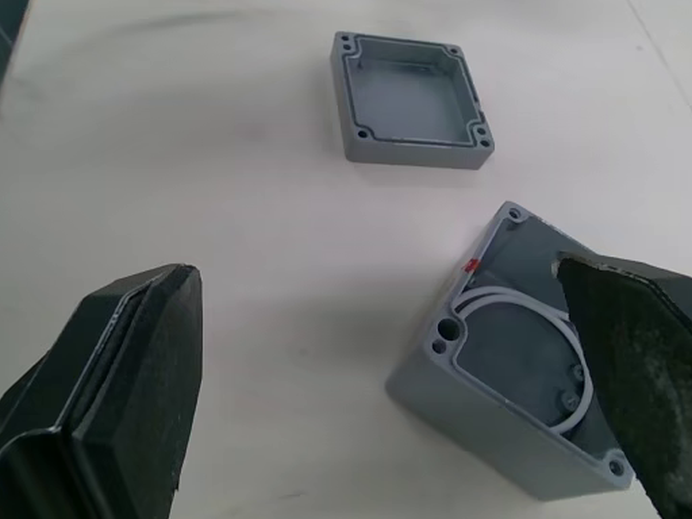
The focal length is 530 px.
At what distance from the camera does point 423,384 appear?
Approx. 6.7 in.
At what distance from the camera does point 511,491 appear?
Approx. 6.9 in.
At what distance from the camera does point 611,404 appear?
Approx. 3.4 in.
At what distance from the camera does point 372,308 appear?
Approx. 7.8 in.
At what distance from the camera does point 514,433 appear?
Approx. 6.2 in.
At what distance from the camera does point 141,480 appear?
Approx. 2.5 in.
